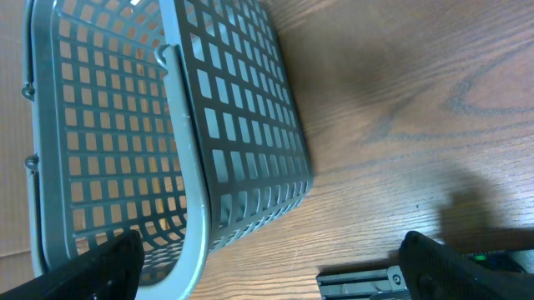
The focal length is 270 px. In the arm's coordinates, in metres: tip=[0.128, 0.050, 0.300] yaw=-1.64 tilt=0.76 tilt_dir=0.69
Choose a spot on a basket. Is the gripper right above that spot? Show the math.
Basket: at (171, 159)
Spot straight below the gripper: (397, 191)
Gap right in the picture ≈ -0.311 m
Gap up in the picture ≈ 0.040 m
Picture right, in the arm's axes = (cos(yaw), sin(yaw)) = (cos(-1.64), sin(-1.64)) = (-0.069, -0.998)
Picture up, in the arm's axes = (-sin(yaw), cos(yaw)) = (0.998, -0.069)
Move = gap right × picture right + gap up × picture up = -0.311 × (-0.069, -0.998) + 0.040 × (0.998, -0.069) = (0.061, 0.308) m
Goal = tip + move = (0.128, 0.050) + (0.061, 0.308) = (0.189, 0.358) m
Distance to move = √(0.061² + 0.308²) = 0.314 m
Lined up (within 0.02 m)? 0.314 ≥ 0.02, so no
